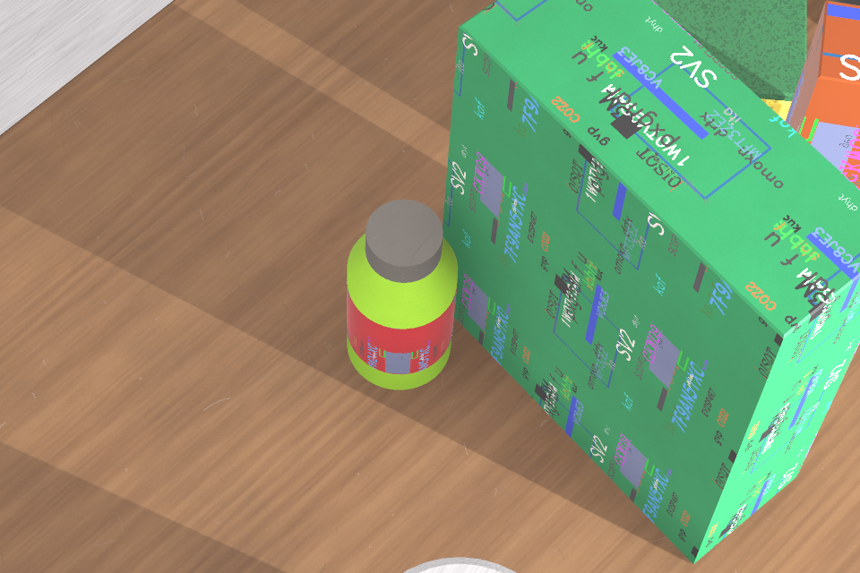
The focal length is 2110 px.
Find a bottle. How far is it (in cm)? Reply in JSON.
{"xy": [400, 296], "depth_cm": 82.2}
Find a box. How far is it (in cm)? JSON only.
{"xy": [649, 254], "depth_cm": 71.6}
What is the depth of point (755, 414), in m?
0.728
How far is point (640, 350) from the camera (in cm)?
76.9
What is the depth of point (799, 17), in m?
0.940
